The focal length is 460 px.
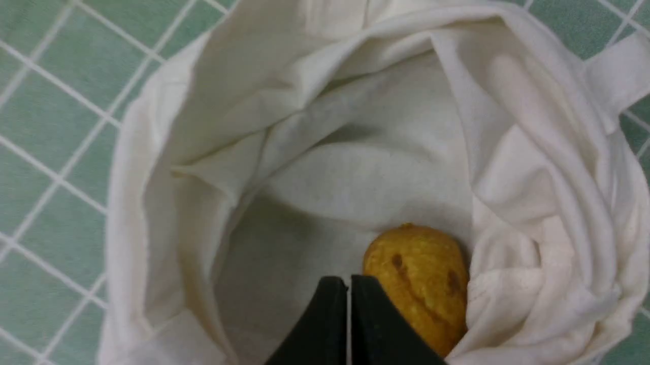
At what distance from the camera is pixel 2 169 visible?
0.238 meters

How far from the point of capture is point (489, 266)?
215 mm

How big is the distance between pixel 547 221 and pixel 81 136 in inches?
9.12

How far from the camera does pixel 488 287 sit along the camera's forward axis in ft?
0.678

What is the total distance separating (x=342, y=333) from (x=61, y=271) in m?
0.206

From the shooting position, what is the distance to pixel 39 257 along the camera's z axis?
238mm

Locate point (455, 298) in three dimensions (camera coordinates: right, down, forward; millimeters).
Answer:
(53, 48, 203)

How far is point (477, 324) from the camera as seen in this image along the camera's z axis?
0.657 ft

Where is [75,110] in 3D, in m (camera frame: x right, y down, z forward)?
(-0.133, -0.042, 0.239)

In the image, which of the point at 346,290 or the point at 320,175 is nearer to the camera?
the point at 346,290

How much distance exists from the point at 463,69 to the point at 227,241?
5.44 inches

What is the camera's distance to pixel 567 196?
0.608 feet

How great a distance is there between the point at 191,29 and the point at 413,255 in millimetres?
161

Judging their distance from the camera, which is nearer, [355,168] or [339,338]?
[339,338]

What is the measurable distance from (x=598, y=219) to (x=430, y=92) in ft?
0.318

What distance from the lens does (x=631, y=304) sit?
0.195m

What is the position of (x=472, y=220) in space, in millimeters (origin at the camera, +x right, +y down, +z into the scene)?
(70, 15, 234)

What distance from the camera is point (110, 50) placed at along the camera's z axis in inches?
9.43

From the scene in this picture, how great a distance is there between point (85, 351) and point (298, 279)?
0.115m

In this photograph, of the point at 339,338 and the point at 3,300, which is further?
the point at 3,300

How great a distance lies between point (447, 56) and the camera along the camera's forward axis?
0.631ft
